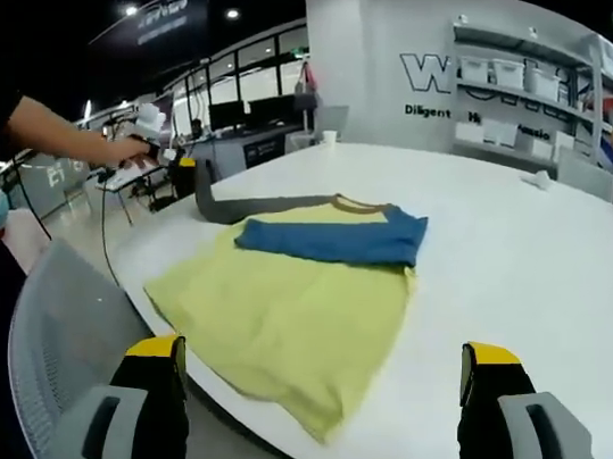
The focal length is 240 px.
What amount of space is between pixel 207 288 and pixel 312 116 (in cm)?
280.8

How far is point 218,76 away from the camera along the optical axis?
13.328ft

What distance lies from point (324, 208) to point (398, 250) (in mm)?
213

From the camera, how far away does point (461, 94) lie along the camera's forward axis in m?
1.88

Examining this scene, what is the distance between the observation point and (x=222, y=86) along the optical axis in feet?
13.62

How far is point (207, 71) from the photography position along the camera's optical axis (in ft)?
13.55

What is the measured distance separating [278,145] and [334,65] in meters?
1.18

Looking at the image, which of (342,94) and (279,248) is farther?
(342,94)

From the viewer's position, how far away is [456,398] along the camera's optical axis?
0.471 ft

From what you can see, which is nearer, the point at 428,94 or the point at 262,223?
the point at 262,223

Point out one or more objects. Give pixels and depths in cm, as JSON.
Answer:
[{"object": "grey sleeve", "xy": [249, 208], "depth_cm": 55.9}]

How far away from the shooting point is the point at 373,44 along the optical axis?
209.7 centimetres

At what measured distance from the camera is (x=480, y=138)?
158.2 cm

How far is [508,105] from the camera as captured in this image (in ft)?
5.21

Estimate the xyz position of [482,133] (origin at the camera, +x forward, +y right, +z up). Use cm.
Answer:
(155.4, 151.6, 85.2)

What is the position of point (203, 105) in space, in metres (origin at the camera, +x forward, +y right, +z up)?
(4.649, -2.420, 2.865)

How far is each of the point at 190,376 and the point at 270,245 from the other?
0.25 metres

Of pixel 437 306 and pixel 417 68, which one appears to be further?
pixel 417 68
